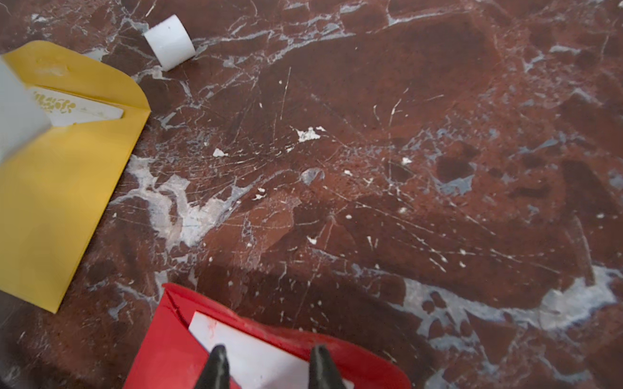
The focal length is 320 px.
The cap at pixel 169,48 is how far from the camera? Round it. 0.17 m.
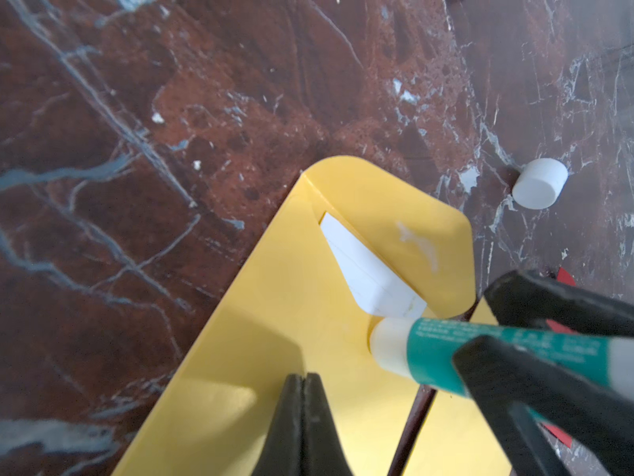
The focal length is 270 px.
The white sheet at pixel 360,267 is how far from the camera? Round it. 0.11 m.
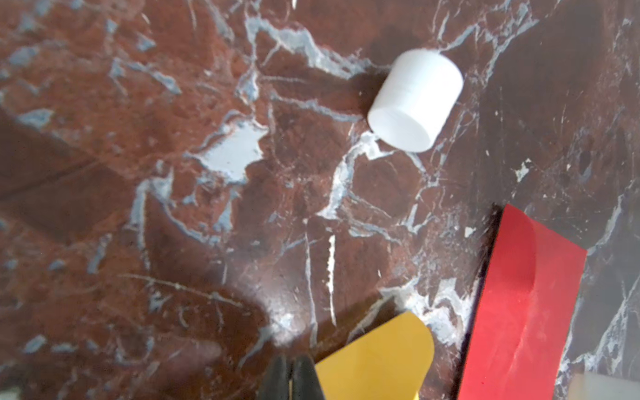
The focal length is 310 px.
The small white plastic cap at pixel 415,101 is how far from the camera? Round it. 0.10 m.
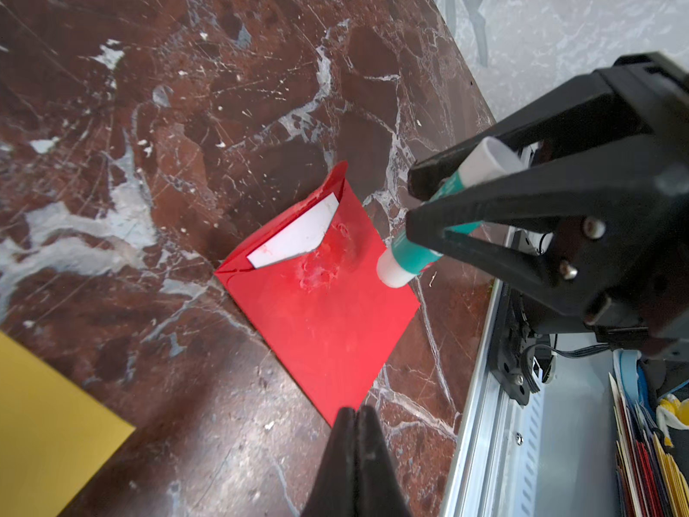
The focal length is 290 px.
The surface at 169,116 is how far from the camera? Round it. 0.15 m.
